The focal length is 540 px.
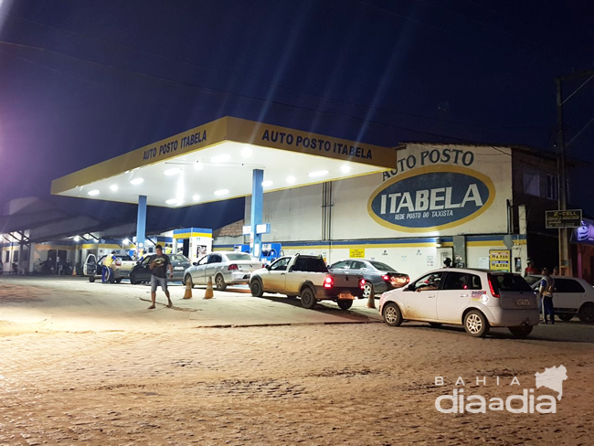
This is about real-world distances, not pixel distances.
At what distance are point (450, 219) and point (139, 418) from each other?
24334 millimetres

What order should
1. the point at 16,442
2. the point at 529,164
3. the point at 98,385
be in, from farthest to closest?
the point at 529,164
the point at 98,385
the point at 16,442

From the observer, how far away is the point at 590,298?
1653 centimetres

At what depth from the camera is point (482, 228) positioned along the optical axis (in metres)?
25.9

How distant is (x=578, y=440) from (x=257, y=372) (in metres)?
4.03

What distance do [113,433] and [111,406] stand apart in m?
0.96

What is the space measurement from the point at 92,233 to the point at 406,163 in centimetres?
3714

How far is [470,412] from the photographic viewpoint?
5555mm

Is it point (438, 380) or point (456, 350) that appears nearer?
point (438, 380)

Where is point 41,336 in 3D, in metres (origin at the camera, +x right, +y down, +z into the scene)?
(-4.79, 2.14, 10.09)

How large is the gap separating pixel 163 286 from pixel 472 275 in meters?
8.57

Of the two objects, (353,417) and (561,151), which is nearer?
(353,417)

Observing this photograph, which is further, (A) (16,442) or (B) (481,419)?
(B) (481,419)

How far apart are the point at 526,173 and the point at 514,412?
22790 mm

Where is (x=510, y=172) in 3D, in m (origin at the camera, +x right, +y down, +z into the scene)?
(10.01, -2.38, 25.23)

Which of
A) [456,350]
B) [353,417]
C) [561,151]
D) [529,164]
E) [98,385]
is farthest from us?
[529,164]

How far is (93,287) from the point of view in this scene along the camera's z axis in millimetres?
23891

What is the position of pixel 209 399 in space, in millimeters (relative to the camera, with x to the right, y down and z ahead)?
(-939, 1902, 5785)

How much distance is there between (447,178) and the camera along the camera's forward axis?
27.8 m

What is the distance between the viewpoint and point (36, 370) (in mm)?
7117

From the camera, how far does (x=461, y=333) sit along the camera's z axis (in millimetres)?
12641

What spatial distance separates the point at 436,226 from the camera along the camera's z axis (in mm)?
28016

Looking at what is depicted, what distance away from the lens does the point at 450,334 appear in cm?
1223
